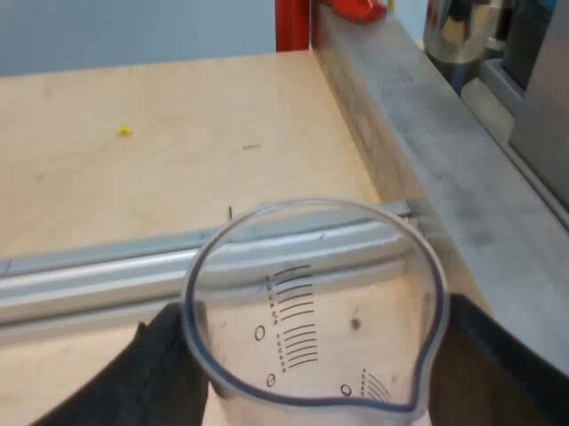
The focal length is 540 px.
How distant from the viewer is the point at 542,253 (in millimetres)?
218

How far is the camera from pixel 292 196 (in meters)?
0.326

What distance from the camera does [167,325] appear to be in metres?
0.104

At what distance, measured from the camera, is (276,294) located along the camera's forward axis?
0.135 metres

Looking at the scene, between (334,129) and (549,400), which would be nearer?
(549,400)

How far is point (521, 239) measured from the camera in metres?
0.224

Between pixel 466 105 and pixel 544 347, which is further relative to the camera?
pixel 466 105

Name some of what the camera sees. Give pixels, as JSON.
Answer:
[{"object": "measuring glass", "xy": [313, 306]}]

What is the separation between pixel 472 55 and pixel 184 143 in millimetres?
194

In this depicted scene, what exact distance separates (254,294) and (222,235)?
0.020 metres

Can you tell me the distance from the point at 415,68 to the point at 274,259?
250mm

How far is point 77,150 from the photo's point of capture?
366 mm

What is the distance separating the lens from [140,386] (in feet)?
0.274

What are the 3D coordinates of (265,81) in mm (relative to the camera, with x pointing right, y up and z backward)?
(-21, 118, -437)

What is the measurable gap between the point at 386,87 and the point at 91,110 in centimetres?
22.2

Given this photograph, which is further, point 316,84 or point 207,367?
point 316,84

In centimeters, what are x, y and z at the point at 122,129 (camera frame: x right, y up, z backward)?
(-12.1, 7.0, -38.6)

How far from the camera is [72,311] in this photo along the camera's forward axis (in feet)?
0.816
